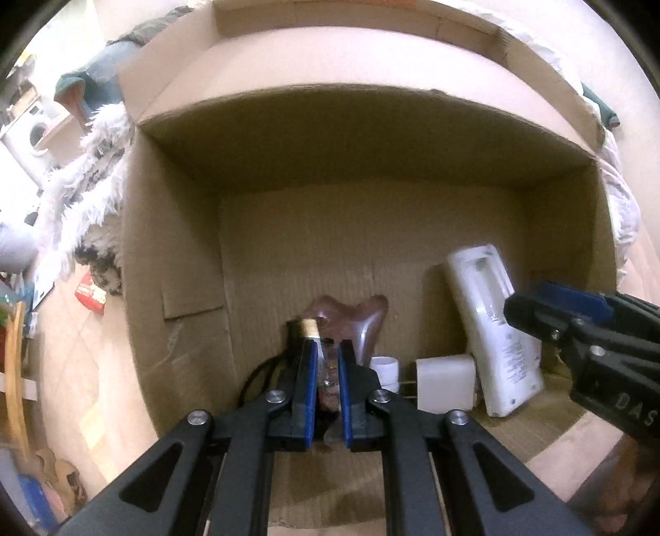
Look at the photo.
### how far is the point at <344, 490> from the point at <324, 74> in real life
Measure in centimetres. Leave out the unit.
18.7

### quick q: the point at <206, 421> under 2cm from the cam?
no

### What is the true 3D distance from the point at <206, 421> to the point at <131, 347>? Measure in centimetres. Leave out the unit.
3.8

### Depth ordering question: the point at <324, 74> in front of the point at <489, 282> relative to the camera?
yes

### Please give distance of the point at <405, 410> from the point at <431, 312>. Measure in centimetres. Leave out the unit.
12.3

